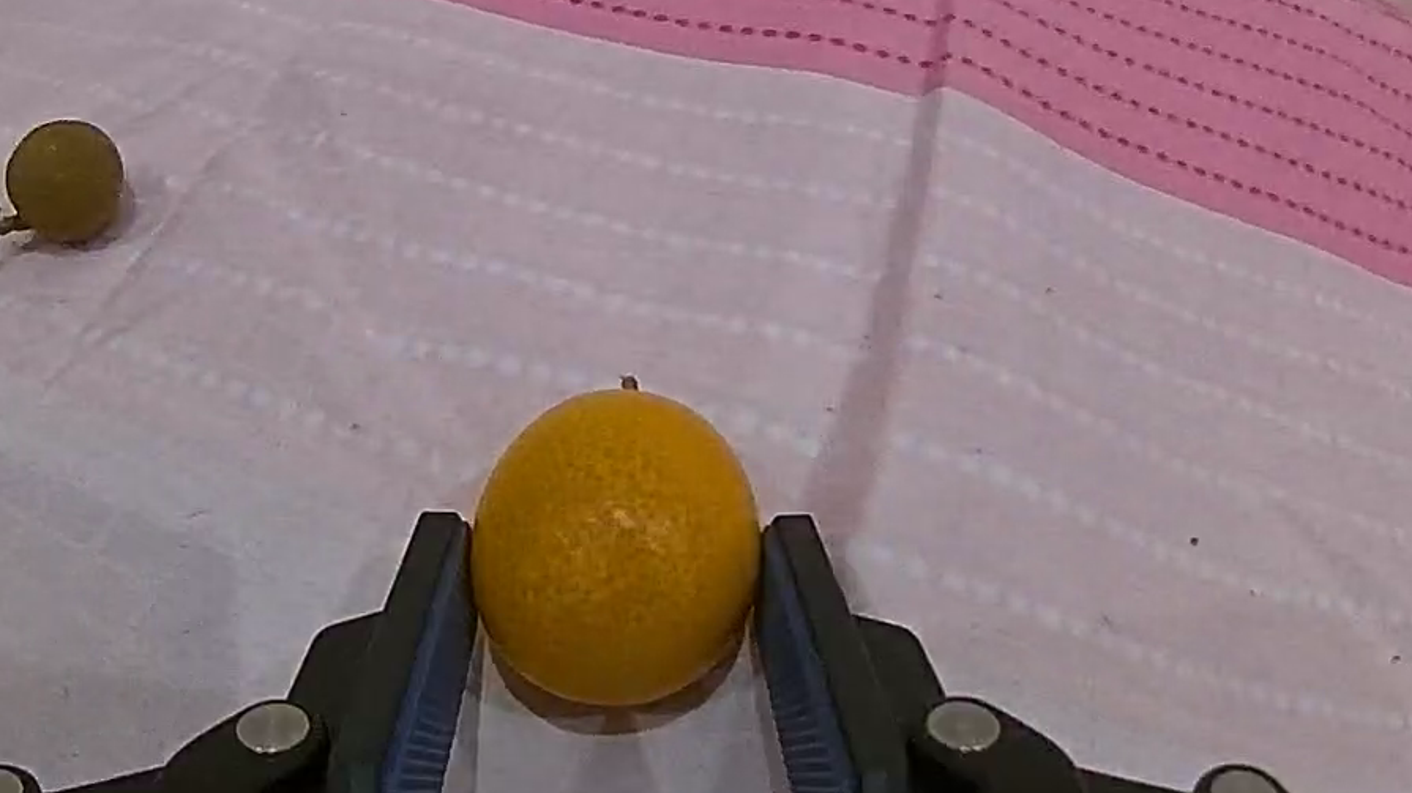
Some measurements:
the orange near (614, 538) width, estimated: 3.7 centimeters
